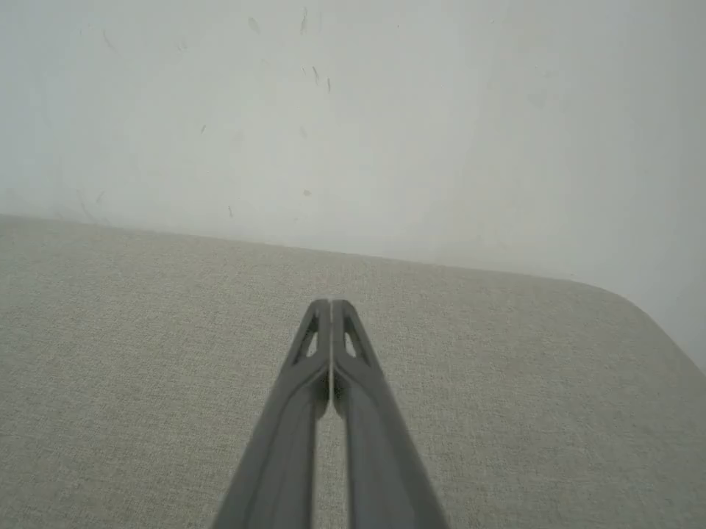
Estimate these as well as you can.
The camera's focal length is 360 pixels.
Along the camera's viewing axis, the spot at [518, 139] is 20 inches out.
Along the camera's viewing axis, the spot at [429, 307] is 16 inches out.
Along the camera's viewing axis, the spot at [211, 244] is 19 inches out.
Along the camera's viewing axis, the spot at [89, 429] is 9 inches out.
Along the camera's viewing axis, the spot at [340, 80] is 19 inches out.
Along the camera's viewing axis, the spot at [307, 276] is 17 inches out.
